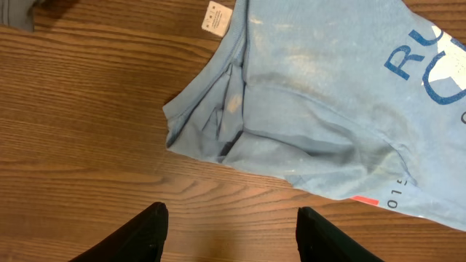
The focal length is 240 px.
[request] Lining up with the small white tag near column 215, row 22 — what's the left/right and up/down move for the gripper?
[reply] 1.7cm to the left; 6.6cm up.
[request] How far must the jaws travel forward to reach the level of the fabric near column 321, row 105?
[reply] About 17.3cm.
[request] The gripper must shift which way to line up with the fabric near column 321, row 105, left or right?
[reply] Right.
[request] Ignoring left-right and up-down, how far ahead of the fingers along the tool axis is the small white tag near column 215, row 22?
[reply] About 18.1cm.
